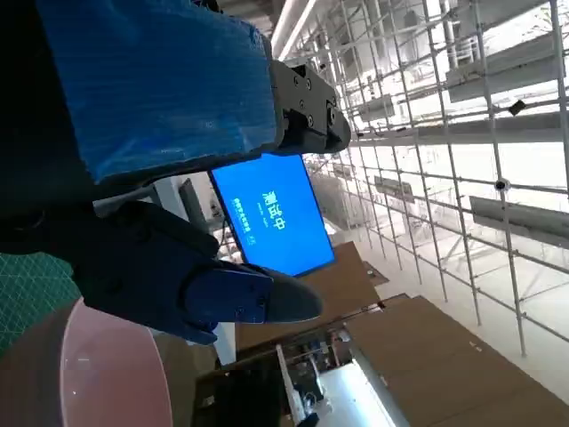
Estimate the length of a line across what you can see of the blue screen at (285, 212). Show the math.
True size ≈ 33.3 cm
Endpoints: (232, 231), (316, 201)
Size in the image = √((316 - 232)² + (231 - 201)²) = 89 px
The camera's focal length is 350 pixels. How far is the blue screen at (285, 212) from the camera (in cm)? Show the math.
Depth = focal length × true size / size in the image = 350 × 33.3 / 89 = 131.0 cm
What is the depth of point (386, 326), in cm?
288.3
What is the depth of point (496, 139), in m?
2.660
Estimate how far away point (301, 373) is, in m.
2.741
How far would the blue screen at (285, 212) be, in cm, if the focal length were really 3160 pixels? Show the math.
Depth = focal length × true size / size in the image = 3160 × 33.3 / 89 = 1182.3 cm
